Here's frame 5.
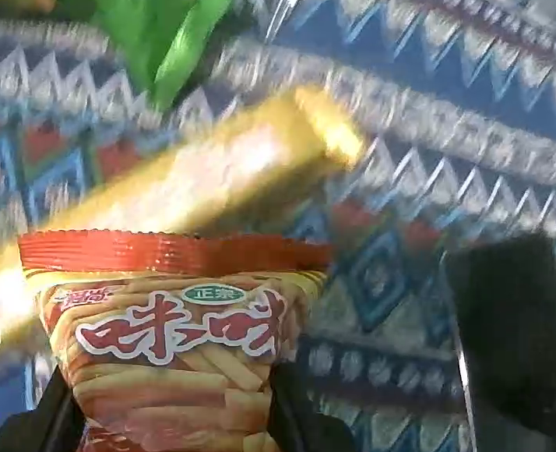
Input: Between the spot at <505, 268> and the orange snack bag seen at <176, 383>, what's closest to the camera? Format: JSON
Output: {"result": "orange snack bag seen at <176, 383>"}
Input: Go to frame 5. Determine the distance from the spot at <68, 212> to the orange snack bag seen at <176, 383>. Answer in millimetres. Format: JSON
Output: {"result_mm": 97}
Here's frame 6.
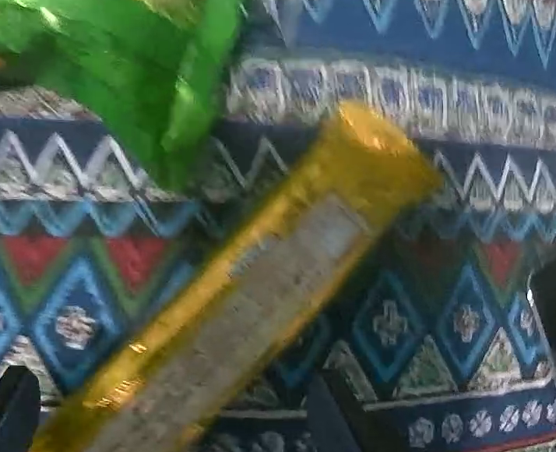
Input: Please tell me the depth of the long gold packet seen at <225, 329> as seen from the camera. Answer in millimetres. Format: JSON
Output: {"result_mm": 125}
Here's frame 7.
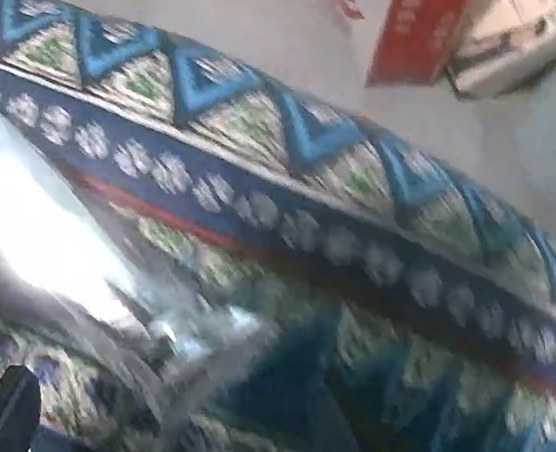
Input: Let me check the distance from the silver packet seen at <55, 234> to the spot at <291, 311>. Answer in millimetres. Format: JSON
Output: {"result_mm": 74}
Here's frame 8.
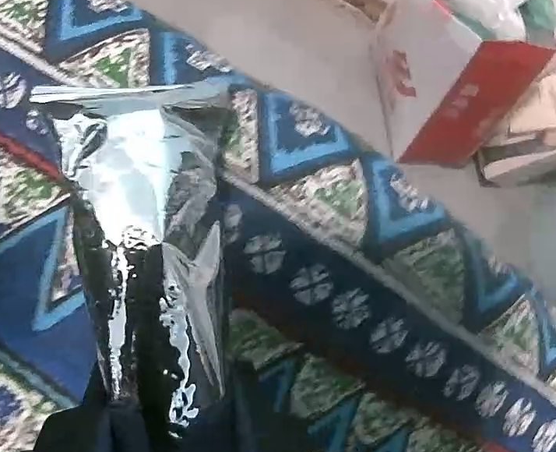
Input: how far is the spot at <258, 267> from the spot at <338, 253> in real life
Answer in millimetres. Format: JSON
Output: {"result_mm": 22}
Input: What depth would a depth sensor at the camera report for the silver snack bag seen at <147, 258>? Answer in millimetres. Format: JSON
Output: {"result_mm": 98}
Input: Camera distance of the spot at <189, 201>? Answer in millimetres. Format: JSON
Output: {"result_mm": 104}
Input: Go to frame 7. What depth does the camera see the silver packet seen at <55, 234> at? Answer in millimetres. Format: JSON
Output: {"result_mm": 120}
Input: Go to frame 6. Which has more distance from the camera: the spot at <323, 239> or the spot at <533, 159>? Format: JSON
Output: {"result": "spot at <533, 159>"}
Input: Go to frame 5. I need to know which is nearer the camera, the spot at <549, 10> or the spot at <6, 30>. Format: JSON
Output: {"result": "spot at <6, 30>"}
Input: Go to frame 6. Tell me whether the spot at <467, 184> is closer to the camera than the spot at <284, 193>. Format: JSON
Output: {"result": false}
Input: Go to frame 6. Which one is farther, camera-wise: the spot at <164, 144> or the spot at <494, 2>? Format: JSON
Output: {"result": "spot at <494, 2>"}
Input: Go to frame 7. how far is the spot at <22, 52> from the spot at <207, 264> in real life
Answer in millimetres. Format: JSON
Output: {"result_mm": 95}
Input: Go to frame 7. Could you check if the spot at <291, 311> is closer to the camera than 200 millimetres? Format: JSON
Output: {"result": true}
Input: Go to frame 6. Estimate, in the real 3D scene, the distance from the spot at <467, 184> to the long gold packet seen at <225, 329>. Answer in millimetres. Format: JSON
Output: {"result_mm": 120}
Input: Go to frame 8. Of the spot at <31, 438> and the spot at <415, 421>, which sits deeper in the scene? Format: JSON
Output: {"result": "spot at <415, 421>"}
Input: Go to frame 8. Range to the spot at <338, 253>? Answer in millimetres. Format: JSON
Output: {"result_mm": 131}
